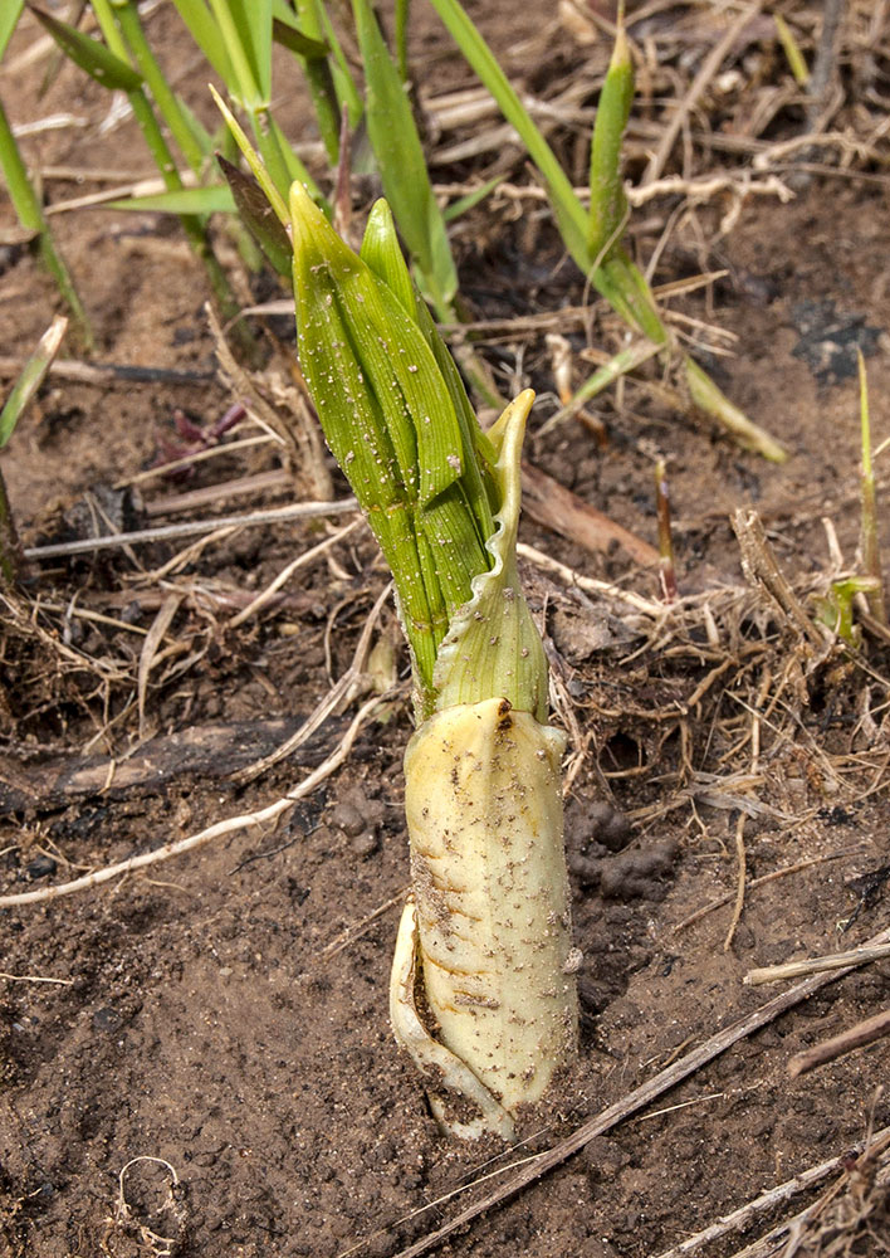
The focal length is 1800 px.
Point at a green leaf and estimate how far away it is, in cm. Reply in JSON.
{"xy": [389, 429], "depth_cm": 24.3}
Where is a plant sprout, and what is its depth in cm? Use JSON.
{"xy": [456, 674], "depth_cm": 25.1}
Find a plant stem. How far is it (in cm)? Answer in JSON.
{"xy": [665, 536], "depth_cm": 34.9}
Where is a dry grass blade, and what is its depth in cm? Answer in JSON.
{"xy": [194, 528], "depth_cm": 36.6}
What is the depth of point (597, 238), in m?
0.377
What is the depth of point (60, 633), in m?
0.351
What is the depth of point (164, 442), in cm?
40.8
